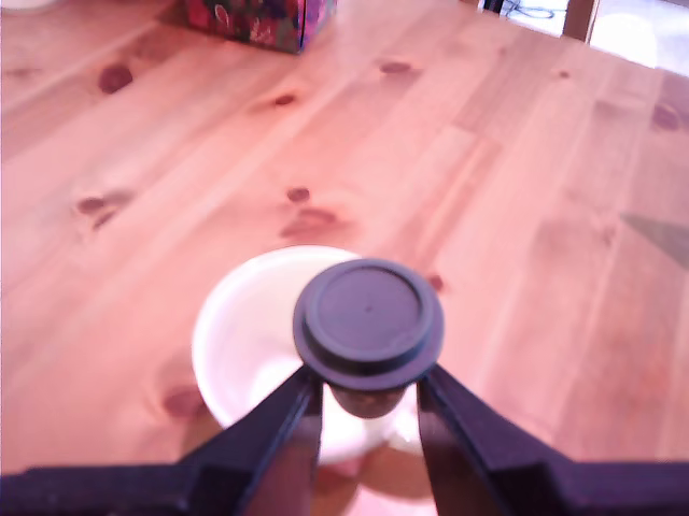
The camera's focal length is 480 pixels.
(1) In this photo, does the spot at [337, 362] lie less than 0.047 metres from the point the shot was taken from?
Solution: Nope.
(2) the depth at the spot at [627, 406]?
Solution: About 0.251 metres.
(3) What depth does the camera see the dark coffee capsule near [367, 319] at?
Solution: About 0.101 metres.
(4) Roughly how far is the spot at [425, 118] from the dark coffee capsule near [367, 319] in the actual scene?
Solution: About 0.318 metres.
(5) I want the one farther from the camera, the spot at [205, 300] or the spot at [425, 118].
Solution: The spot at [425, 118].
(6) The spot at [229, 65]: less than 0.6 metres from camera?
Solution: Yep.
